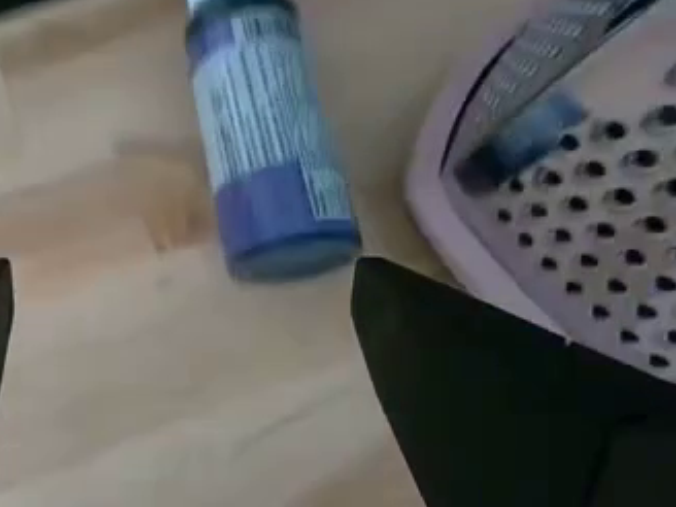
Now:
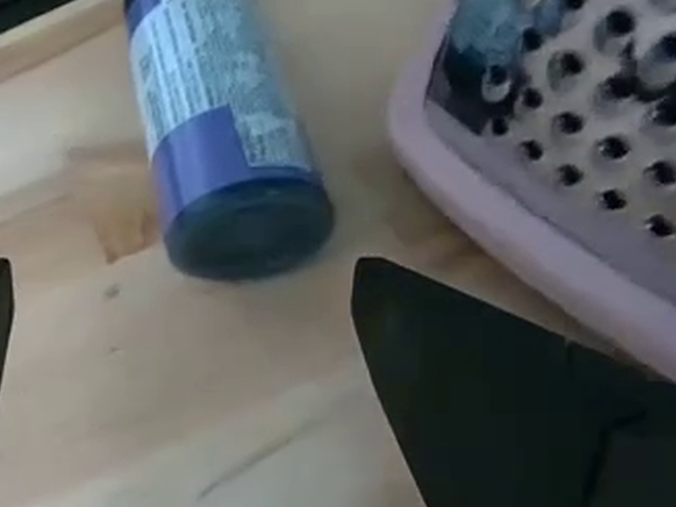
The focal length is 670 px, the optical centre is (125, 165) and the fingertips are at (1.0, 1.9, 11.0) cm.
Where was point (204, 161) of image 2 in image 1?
[276, 209]
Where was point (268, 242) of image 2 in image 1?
[310, 264]
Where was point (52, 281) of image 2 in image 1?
[102, 266]
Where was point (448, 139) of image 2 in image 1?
[459, 209]
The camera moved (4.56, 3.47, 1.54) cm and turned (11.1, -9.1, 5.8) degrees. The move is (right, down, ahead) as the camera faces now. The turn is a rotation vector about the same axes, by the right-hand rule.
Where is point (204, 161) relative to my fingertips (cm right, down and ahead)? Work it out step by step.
Match in image 1: (276, 209)
Lens distortion: small
With the camera's turn undone = (276, 209) rotated by (-11.1, 9.1, -5.8) degrees = (411, 326)
Shift in x = 411 - 204 = 207 px
Pixels from centre = 411 - 125 = 286 px
Depth = (focal length · move right - pixels from centre · move ahead) / shift = (670 · 4.56 - 286 · 1.54) / 207 = (3055.2 - 440.44) / 207 = 2614.76 / 207 = 12.6 cm
Right of the camera = (x - centre x) · depth / focal length = (204 - 125) · 12.6 / 670 = 1.5 cm
Down from the camera = (y - centre y) · depth / focal length = (161 - 165) · 12.6 / 670 = -0.1 cm
Offset = (right, down, depth) - fingertips = (1.5, -0.1, 12.6) - (1.0, 1.9, 11.0) = (0.5, -2.0, 1.6) cm
If I closed now, would that point be between the fingertips? no
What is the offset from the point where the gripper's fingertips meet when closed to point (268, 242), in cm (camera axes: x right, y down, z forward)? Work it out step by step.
Match in image 1: (310, 264)
Lens distortion: small
With the camera's turn undone = (310, 264) rotated by (-11.1, 9.1, -5.8) degrees = (461, 386)
Shift in x = 461 - 268 = 193 px
Pixels from centre = 461 - 125 = 336 px
Depth = (focal length · move right - pixels from centre · move ahead) / shift = (670 · 4.56 - 336 · 1.54) / 193 = (3055.2 - 517.44) / 193 = 2537.76 / 193 = 13.1 cm
Right of the camera = (x - centre x) · depth / focal length = (268 - 125) · 13.1 / 670 = 2.8 cm
Down from the camera = (y - centre y) · depth / focal length = (242 - 165) · 13.1 / 670 = 1.5 cm
Offset = (right, down, depth) - fingertips = (2.8, 1.5, 13.1) - (1.0, 1.9, 11.0) = (1.8, -0.4, 2.1) cm
If I closed now, would that point be between the fingertips? no
